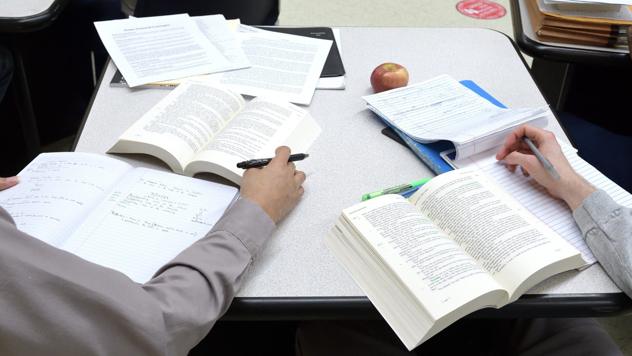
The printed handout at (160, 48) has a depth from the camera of 1.329 metres.
